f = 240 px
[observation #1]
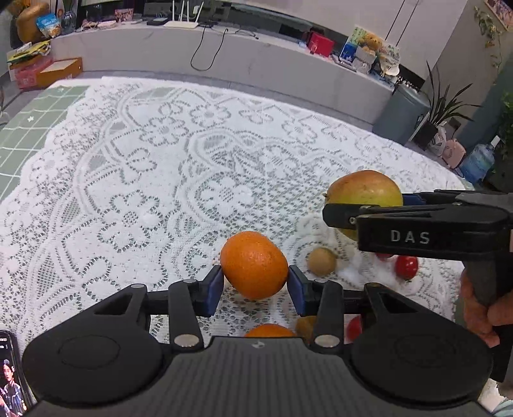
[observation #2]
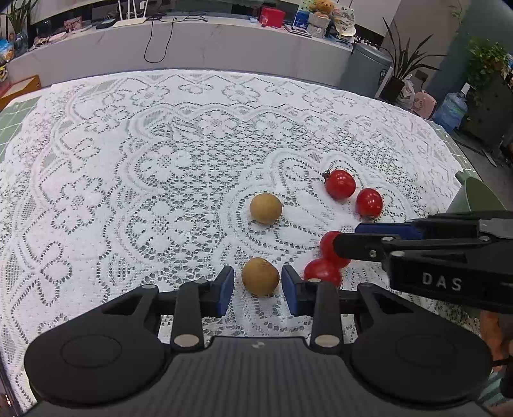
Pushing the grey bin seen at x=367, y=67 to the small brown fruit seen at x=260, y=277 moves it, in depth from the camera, closer
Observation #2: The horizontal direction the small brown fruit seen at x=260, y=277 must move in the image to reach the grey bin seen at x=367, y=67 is right.
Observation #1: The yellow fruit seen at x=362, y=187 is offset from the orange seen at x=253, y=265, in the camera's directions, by 8.5 centimetres right, 5.0 centimetres up and 4.2 centimetres forward.
